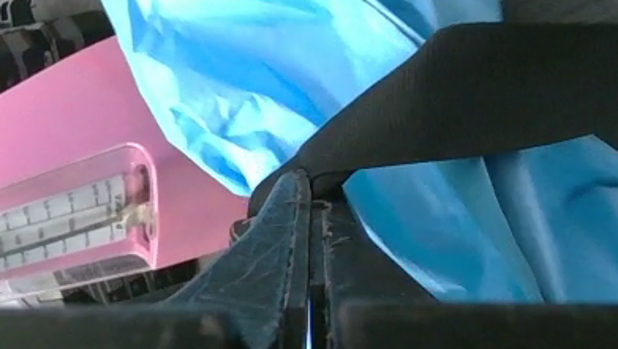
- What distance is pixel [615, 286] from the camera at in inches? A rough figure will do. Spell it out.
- six inches
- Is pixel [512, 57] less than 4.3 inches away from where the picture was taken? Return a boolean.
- false
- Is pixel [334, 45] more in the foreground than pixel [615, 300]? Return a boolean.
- false
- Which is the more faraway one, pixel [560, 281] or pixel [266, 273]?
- pixel [560, 281]
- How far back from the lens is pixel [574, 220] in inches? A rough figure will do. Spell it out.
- six inches
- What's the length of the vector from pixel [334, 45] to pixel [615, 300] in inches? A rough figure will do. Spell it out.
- three inches
